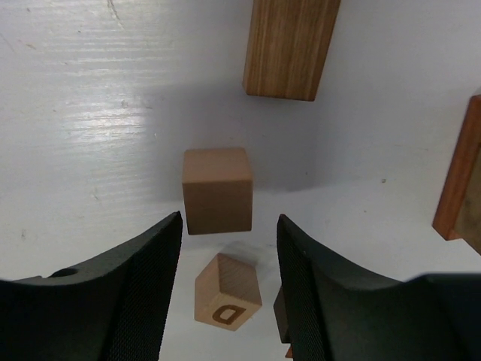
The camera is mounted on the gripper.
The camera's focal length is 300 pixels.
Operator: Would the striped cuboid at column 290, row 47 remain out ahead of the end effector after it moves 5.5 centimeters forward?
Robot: no
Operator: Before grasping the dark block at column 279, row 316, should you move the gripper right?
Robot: yes
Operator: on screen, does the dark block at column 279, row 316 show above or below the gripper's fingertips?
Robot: The dark block at column 279, row 316 appears below the gripper's fingertips in the photo.
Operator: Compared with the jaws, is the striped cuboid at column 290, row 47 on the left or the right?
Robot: I'm going with right.
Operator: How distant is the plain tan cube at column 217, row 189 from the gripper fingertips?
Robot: 2.9 centimeters.
